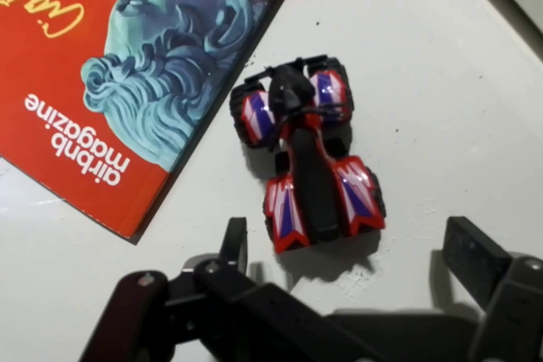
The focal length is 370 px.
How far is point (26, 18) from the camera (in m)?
0.190
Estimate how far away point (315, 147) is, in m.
0.146
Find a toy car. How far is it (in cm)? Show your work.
Pixel: (324, 206)
Opposite edges: (280, 65), (332, 240)
Size in pixels = sqrt((332 - 280)**2 + (240 - 65)**2) = 183 px
Physical size ~ 7.3 cm
Depth = focal length * physical size / size in pixels = 370 * 7.3 / 183 = 14.8 cm
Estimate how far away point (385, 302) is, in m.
0.191
